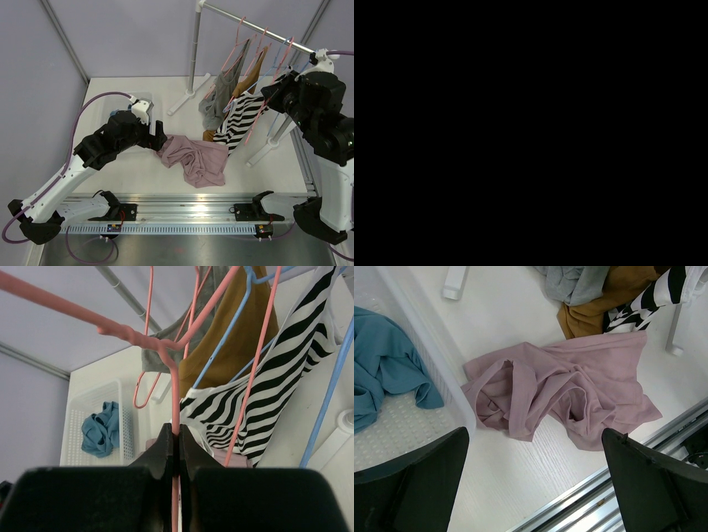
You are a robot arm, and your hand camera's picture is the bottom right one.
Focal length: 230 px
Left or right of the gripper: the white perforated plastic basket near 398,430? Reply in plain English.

Left!

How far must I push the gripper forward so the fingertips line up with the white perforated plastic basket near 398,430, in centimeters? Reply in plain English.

The white perforated plastic basket near 398,430: 12.7 cm.

